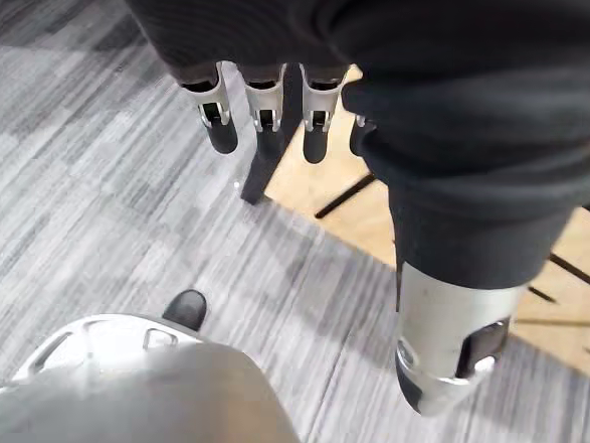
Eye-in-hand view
Say the depth of the point at (x=421, y=42). A rough figure will do. Use a full sentence.
The point at (x=421, y=42) has a depth from the camera of 0.05m.
Say the depth of the point at (x=64, y=138). A rough figure will do. Use a full sentence.
The point at (x=64, y=138) has a depth from the camera of 0.61m.
Say the depth of the point at (x=65, y=56). A rough figure will do. Use a full sentence.
The point at (x=65, y=56) has a depth from the camera of 0.66m.
Say the depth of the point at (x=170, y=283). A rough figure will do. Use a full sentence.
The point at (x=170, y=283) has a depth from the camera of 0.57m.
